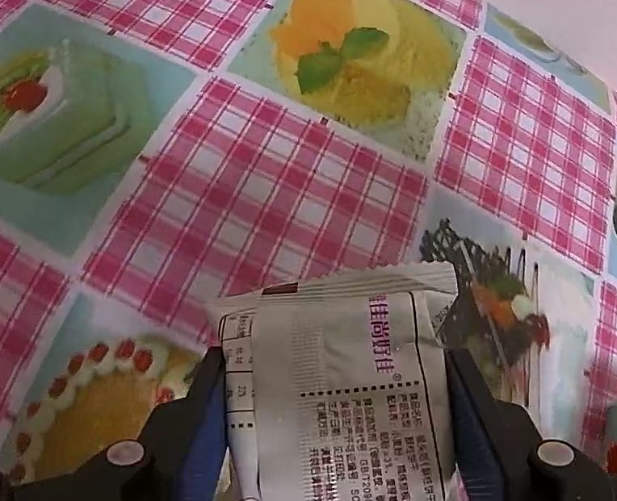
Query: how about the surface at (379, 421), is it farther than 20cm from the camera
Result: no
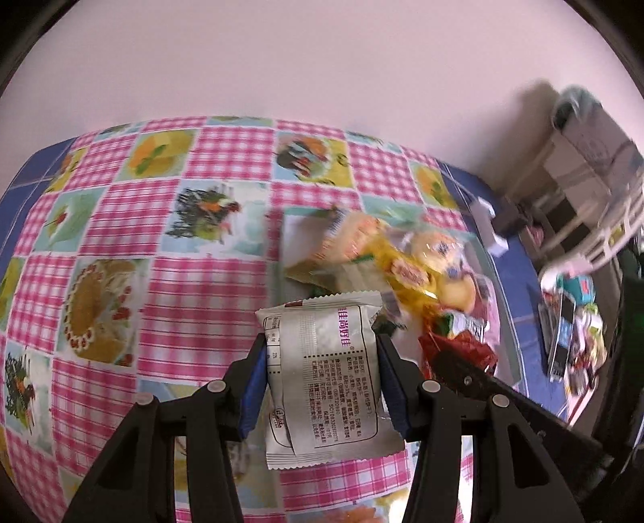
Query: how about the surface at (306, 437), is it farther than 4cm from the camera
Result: yes
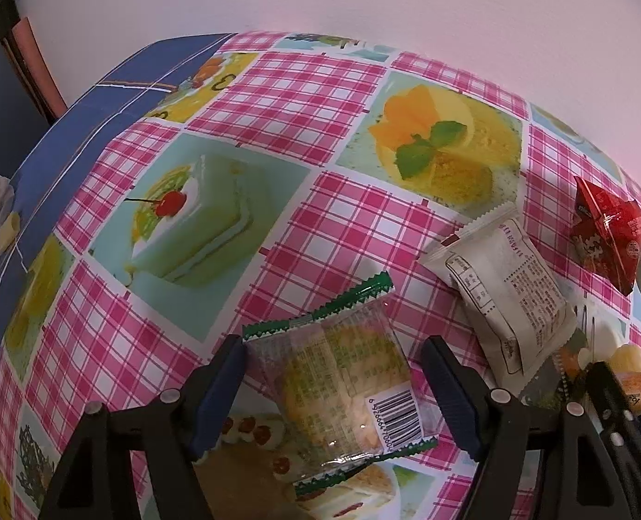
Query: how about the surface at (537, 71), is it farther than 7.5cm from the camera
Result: yes
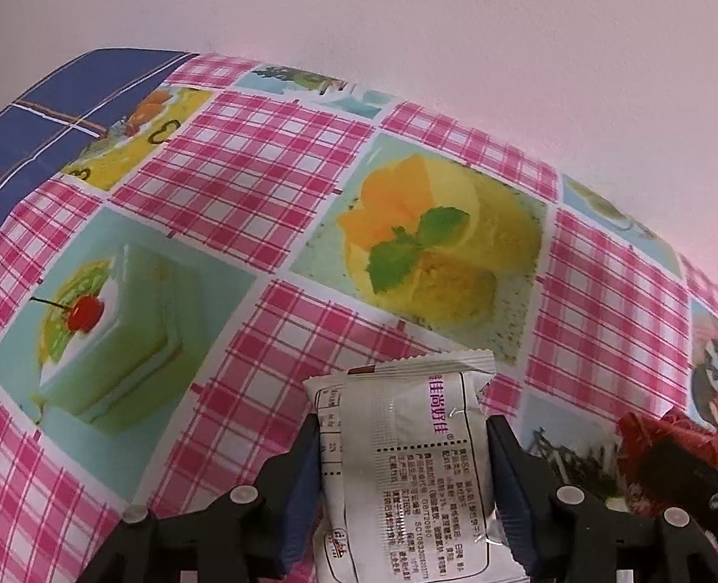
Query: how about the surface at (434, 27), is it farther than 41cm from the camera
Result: no
